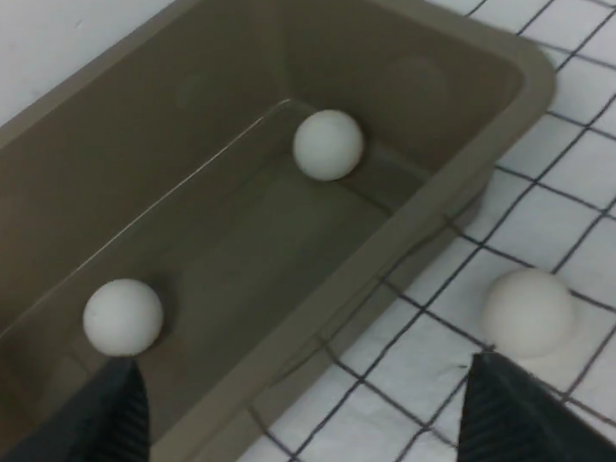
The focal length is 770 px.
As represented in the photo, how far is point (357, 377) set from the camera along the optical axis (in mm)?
378

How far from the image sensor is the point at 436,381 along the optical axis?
1.216 feet

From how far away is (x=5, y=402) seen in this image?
1.270ft

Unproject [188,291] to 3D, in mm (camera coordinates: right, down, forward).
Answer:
(-67, 34, 430)

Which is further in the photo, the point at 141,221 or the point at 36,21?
the point at 141,221

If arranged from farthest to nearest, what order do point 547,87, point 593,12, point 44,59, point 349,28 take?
point 593,12 → point 349,28 → point 44,59 → point 547,87

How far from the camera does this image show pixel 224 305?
0.419 metres

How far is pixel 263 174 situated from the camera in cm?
48.1

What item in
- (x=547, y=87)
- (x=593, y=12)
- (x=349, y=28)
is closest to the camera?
(x=547, y=87)

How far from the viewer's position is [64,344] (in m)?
0.420

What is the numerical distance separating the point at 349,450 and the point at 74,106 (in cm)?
21.7

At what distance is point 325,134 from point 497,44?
0.112 m

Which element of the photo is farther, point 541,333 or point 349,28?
point 349,28

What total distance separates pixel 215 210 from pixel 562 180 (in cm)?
20.1

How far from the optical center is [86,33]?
0.399m

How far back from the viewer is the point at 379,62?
439mm

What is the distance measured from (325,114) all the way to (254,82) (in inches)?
1.92

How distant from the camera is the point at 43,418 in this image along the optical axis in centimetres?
39.5

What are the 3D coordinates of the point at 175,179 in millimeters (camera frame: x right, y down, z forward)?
(-80, -31, 463)

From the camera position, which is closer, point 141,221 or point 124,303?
point 124,303

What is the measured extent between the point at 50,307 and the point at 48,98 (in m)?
0.120

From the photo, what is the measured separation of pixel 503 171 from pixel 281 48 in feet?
0.498

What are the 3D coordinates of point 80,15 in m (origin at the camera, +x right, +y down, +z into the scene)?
(-0.116, -0.110, 0.392)
